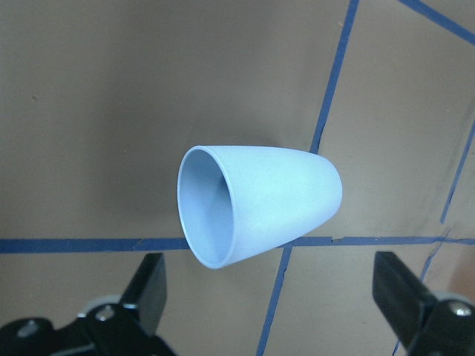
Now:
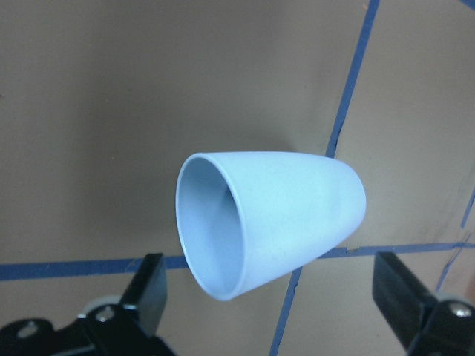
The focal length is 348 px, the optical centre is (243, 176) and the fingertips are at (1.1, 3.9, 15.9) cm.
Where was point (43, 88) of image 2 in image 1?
[68, 92]
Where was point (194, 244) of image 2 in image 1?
[193, 225]
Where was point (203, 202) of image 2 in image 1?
[201, 189]
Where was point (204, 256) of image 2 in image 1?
[201, 236]
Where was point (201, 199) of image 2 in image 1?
[199, 187]
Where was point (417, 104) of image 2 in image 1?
[393, 109]
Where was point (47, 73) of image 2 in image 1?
[71, 79]
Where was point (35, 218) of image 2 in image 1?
[58, 201]
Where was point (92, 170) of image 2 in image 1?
[106, 162]
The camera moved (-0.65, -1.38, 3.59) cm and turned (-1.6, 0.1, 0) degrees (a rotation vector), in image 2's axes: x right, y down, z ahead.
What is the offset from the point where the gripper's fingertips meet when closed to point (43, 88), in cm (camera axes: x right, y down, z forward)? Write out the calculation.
Same point in image 1: (68, 92)
Lens distortion: small
With the camera's turn undone = (68, 92) rotated by (1.6, -0.1, 0) degrees = (66, 82)
Disparity in x = 66 − 43 = 23 px
Pixels from centre = 66 − 243 = -177 px
Depth = (focal length × move right − pixels from centre × move ahead) / disparity = (348 × (-0.65) − (-177) × 3.59) / 23 = (-226.2 − (-635.43)) / 23 = 409.23 / 23 = 17.8 cm
Right of the camera = (x − centre x) × depth / focal length = (43 − 243) × 17.8 / 348 = -10.2 cm
Down from the camera = (y − centre y) × depth / focal length = (88 − 176) × 17.8 / 348 = -4.5 cm
Offset = (right, down, depth) − fingertips = (-10.2, -4.5, 17.8) − (1.1, 3.9, 15.9) = (-11.3, -8.4, 1.9) cm
Between the fingers? no
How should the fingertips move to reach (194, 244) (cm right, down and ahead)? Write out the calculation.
Same point in image 1: (193, 225)
Lens distortion: small
With the camera's turn undone = (193, 225) rotated by (1.6, -0.1, 0) degrees = (193, 215)
Disparity in y = 215 − 244 = -29 px
Pixels from centre = 215 − 176 = 39 px
Depth = (focal length × move down − pixels from centre × move ahead) / disparity = (348 × (-1.38) − 39 × 3.59) / (-29) = (-480.24 − 140.01) / (-29) = -620.25 / (-29) = 21.4 cm
Right of the camera = (x − centre x) × depth / focal length = (194 − 243) × 21.4 / 348 = -3.0 cm
Down from the camera = (y − centre y) × depth / focal length = (244 − 176) × 21.4 / 348 = 4.2 cm
Offset = (right, down, depth) − fingertips = (-3.0, 4.2, 21.4) − (1.1, 3.9, 15.9) = (-4.1, 0.3, 5.5) cm
Between the fingers? no
